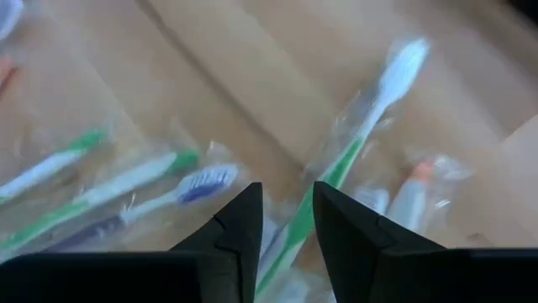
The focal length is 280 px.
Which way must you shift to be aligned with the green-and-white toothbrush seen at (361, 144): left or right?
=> Right!
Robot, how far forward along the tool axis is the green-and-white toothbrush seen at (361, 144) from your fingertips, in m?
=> Roughly 0.032 meters ahead of the tips.
